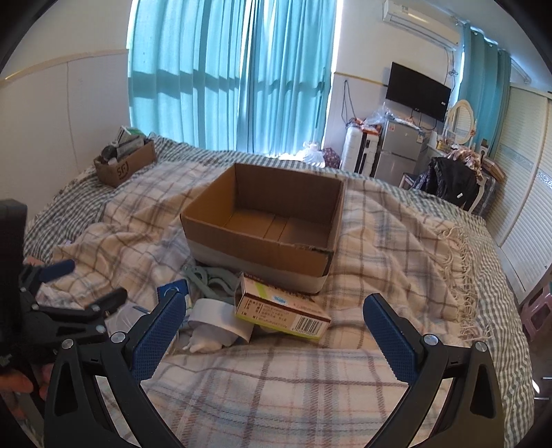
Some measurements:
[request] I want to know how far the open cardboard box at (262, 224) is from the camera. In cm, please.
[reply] About 42.9 cm.
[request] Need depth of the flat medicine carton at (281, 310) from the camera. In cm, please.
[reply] About 20.5 cm.
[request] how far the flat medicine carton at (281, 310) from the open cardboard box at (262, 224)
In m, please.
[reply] About 0.245 m.
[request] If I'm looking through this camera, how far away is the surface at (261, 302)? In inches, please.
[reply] About 7.9 in.
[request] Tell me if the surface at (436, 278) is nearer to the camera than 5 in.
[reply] No.
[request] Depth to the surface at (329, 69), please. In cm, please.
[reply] About 168.7 cm.
